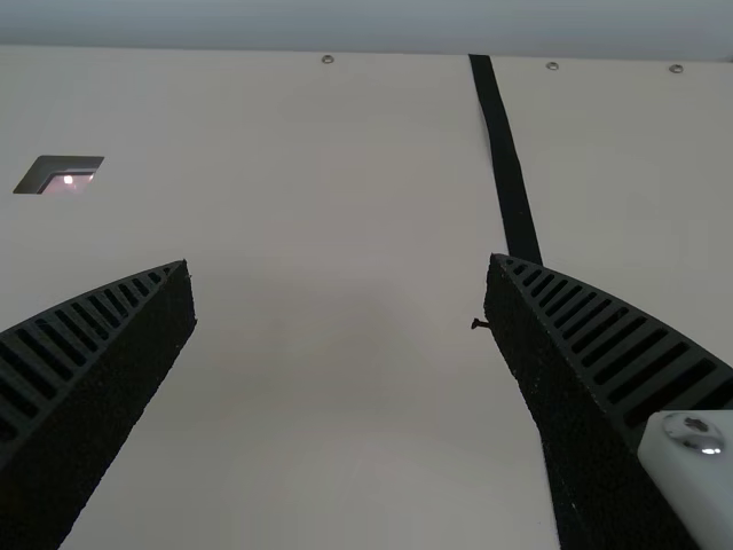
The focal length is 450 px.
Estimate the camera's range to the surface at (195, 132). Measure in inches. 17.1 in
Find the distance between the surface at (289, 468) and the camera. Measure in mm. 254 mm
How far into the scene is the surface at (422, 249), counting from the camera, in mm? 350 mm
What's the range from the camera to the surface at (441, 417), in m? 0.271 m
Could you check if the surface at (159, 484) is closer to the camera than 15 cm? nope
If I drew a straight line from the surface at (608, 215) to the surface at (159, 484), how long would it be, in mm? 377 mm
